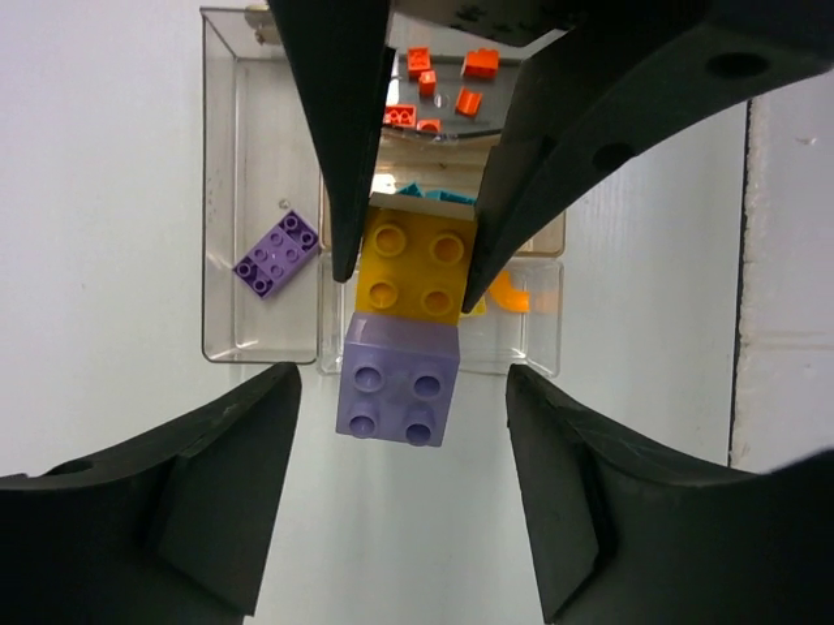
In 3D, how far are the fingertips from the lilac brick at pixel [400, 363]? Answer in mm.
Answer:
Something like 11 millimetres.
